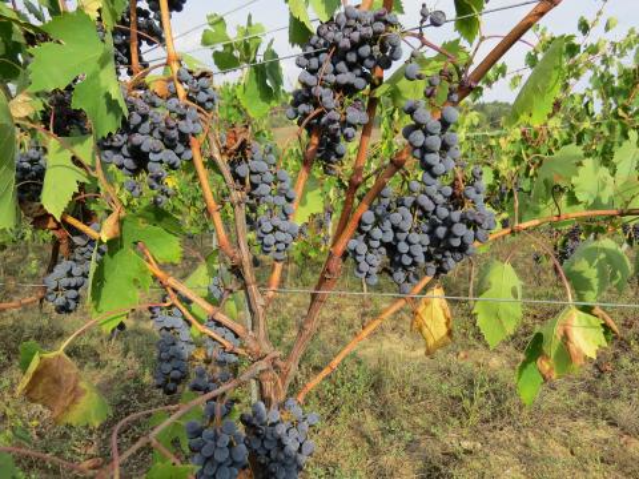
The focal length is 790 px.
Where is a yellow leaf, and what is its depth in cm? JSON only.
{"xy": [434, 321], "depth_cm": 87.1}
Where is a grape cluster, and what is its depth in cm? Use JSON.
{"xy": [425, 209], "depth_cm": 78.1}
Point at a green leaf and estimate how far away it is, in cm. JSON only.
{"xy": [77, 64], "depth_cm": 75.2}
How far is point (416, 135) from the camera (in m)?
0.705
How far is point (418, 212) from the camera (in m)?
0.802
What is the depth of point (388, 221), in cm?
79.2
